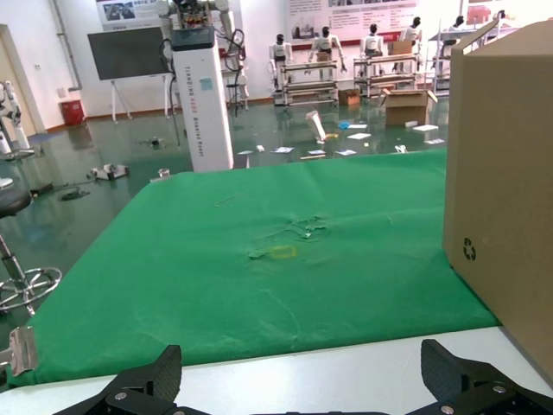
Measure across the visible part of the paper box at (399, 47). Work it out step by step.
True span: about 36.1 cm
Edges: (388, 47), (411, 47)
Span in pixels = 411 - 388 = 23 px
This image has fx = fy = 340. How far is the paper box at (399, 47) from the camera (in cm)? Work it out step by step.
Depth = focal length * true span / span in pixels = 340 * 36.1 / 23 = 533.7 cm
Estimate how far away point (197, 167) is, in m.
2.450
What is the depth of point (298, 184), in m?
0.718
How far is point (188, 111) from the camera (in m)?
2.284
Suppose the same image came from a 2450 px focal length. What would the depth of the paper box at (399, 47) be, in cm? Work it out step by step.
Depth = focal length * true span / span in pixels = 2450 * 36.1 / 23 = 3845.4 cm
